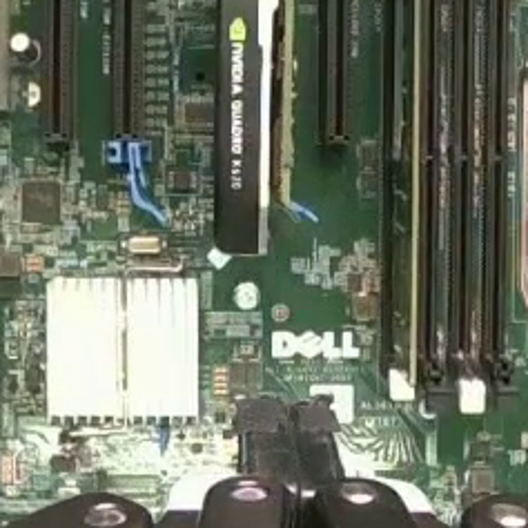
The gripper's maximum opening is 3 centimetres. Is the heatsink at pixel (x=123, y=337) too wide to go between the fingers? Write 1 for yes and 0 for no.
1
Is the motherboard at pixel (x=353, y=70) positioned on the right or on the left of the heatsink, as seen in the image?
Right.
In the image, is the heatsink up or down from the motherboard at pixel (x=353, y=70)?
Down.
